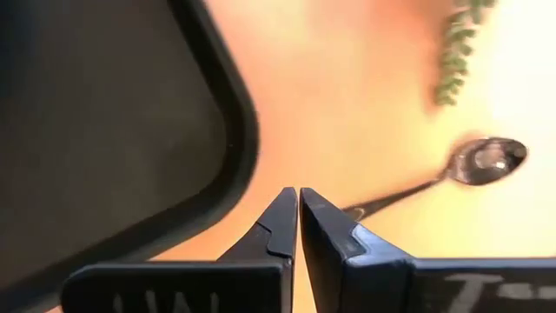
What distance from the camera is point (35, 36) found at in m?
0.18

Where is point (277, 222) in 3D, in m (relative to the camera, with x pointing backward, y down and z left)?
(-0.076, 0.018, 0.000)

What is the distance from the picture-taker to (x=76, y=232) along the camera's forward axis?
0.636 feet

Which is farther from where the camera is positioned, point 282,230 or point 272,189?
point 272,189

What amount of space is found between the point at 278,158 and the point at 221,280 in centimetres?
17.8

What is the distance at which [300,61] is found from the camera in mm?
210

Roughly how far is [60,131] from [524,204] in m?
0.38

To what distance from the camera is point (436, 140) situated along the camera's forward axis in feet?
0.76

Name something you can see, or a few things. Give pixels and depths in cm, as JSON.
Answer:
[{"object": "spoon", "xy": [473, 165], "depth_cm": 23.4}]

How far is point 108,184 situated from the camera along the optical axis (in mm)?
195

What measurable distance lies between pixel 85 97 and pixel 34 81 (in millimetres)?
33

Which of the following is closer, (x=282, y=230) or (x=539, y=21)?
(x=282, y=230)

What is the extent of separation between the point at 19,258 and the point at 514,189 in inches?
15.48

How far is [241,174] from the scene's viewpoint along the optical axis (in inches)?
8.03

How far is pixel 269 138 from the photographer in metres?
0.21

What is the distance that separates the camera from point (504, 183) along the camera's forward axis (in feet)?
0.80

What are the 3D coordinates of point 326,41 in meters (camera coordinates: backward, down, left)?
(-0.212, -0.086, -0.037)
